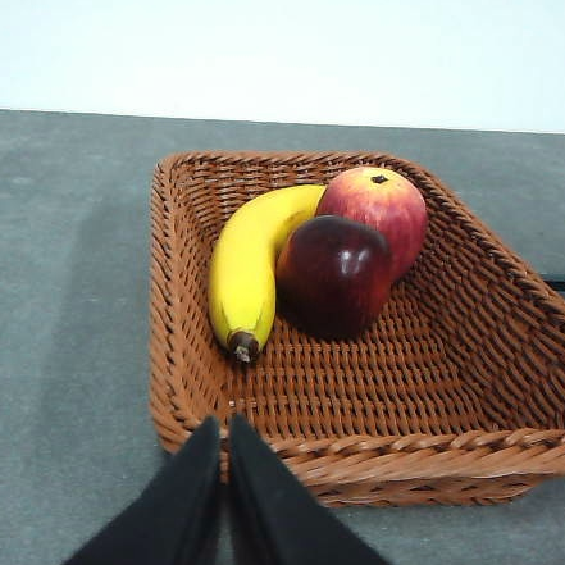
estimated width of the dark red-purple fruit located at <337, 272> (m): 0.059
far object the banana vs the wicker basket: banana
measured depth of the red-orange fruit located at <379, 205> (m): 0.337
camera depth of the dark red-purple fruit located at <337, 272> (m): 0.298
